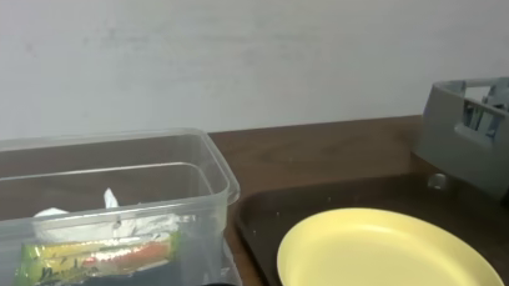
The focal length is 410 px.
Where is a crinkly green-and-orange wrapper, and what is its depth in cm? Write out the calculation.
Location: (59, 264)
Opposite edges: (19, 267), (173, 256)
Apparent size = √((173 − 19)² + (267 − 256)²) = 154 px
Actual size ≈ 9.6 cm
Depth = focal length × actual size ÷ apparent size = 410 × 9.6 ÷ 154 = 25.6 cm
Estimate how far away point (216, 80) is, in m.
0.586
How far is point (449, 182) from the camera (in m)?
0.503
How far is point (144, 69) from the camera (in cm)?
54.6
